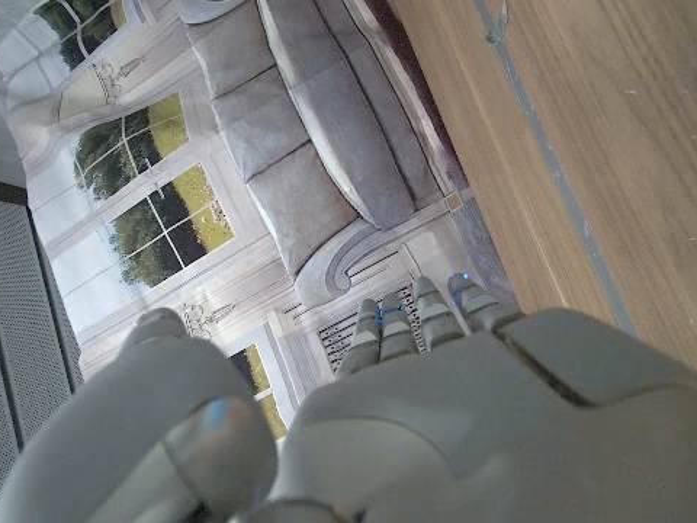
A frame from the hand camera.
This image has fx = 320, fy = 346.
Prompt: camera distance: the surface at [305, 249] less than the surface at [545, 272]? (yes/no)
Response: No

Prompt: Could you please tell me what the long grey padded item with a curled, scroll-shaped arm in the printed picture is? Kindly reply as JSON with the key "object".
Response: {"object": "sofa"}

Prompt: Estimate the true distance between the printed sofa backdrop located at [308, 146] and the surface at [691, 96].
Response: Approx. 51.8 centimeters

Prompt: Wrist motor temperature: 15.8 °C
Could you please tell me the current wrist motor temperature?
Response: 15.8 °C

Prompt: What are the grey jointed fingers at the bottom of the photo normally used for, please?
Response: Gripping and holding objects.

Prompt: What depth would a depth sensor at the camera report for the printed sofa backdrop located at [308, 146]?
Response: Approx. 60.0 centimeters

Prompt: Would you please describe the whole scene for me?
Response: A grey robotic hand reaches into view from the bottom of a tilted photo. Behind it is a printed picture of a pale room with a grey sofa and windows looking out on greenery. A wood-grain surface with a grey strip across it fills the right side, and a dark perforated panel is at the left edge.

Prompt: The surface at [318, 214] is how far from the camera?
Response: Approx. 60.3 centimeters

